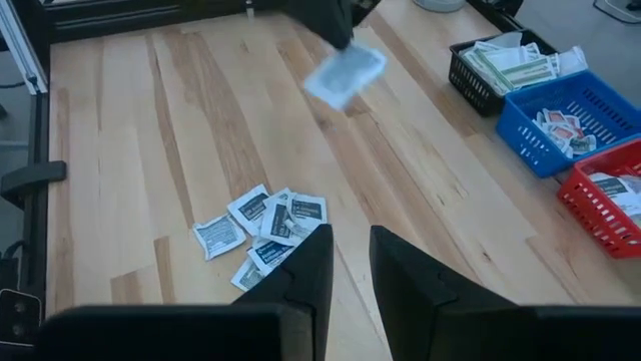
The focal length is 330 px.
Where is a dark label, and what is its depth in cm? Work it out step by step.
Location: (252, 209)
Edges: (245, 216), (266, 195)
Size in the image = √((266 - 245)² + (216 - 195)²) = 30 px
Actual size ≈ 3.3 cm
Distance from the camera = focal length · actual size / size in the image = 330 · 3.3 / 30 = 36.3 cm
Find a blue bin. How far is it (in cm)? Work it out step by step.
Location: (577, 94)
Edges: (509, 144), (617, 94)
Size in the image = √((617 - 509)² + (144 - 94)²) = 119 px
Actual size ≈ 15.2 cm
Distance from the camera = focal length · actual size / size in the image = 330 · 15.2 / 119 = 42.2 cm
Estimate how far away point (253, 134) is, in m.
0.416
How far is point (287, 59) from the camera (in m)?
0.503
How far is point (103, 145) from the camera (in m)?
0.391
